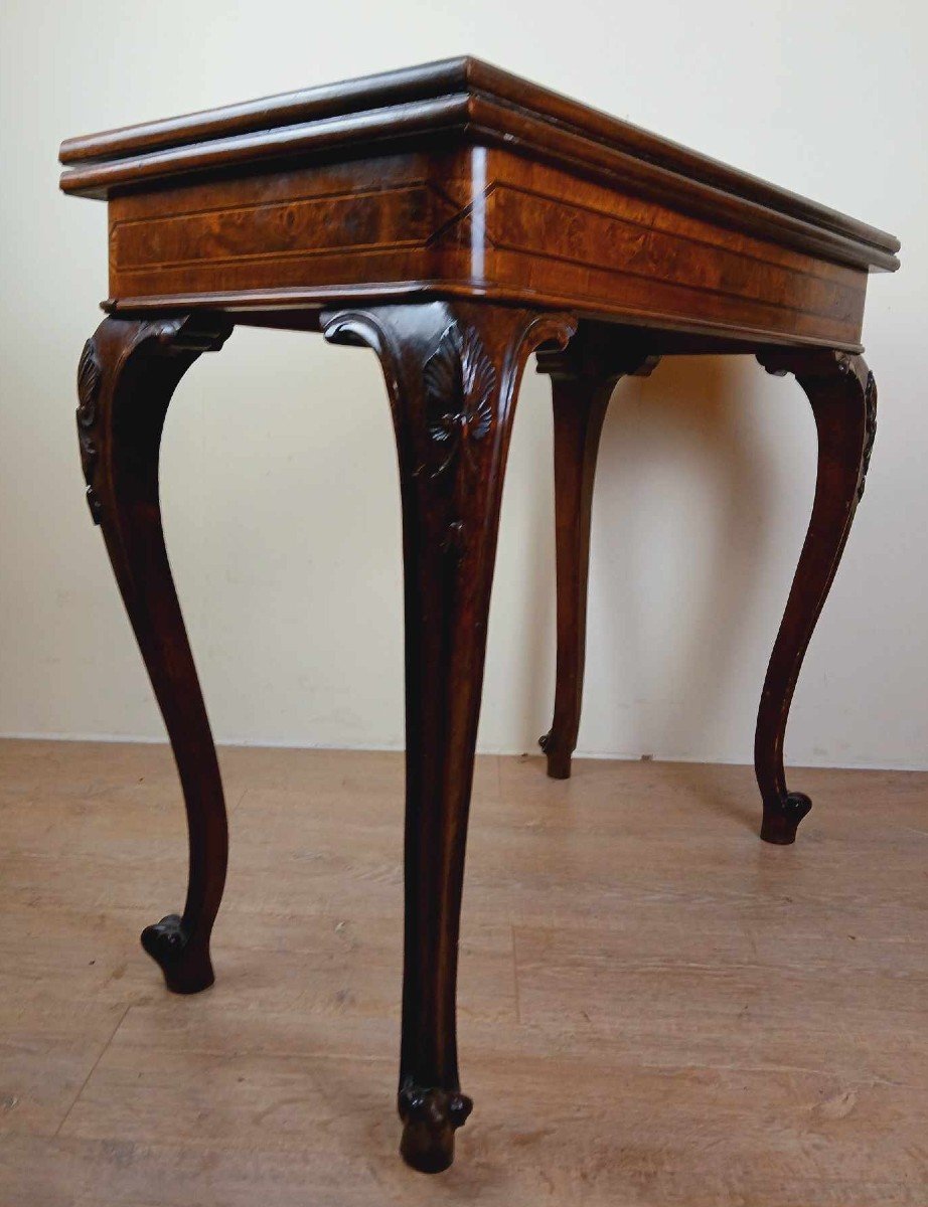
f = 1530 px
**camera-to-carved shell ornament at (88,418) minus camera-to-cabriole leg at (442,646)? Tell me briefly.**
Estimated 171 millimeters.

**Depth reading at the carved foot at (430,1125)? Tell me briefly.**
Maybe 1027 millimeters.

**depth from camera for the spot at (431,93)
Tell me briefly.**
914 millimeters, roughly.

